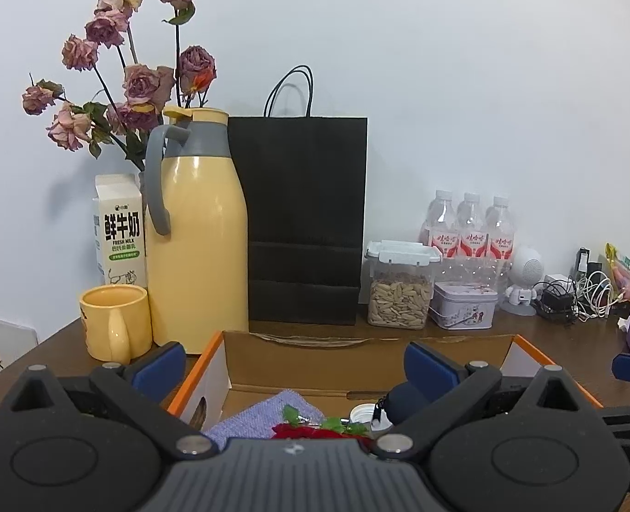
The distance between the lens and the black paper bag @ <303, 224> is 0.528 metres.
Along the camera's viewing axis, the surface at <323, 190> is 0.516 metres out.
Along the camera's viewing axis, the purple cloth @ <261, 415> is 0.228 metres out.
From where the picture was taken, the open cardboard box @ <298, 343> is about 0.332 metres away.
distance from the yellow jug @ <197, 238> to the purple cloth @ <261, 415> is roughly 0.233 metres
Between the tin @ <464, 304> and the yellow jug @ <197, 238>, the one lying at greater depth is the tin.
Of the milk carton @ <120, 233> and the yellow mug @ <114, 325>, nearest the camera position is the yellow mug.
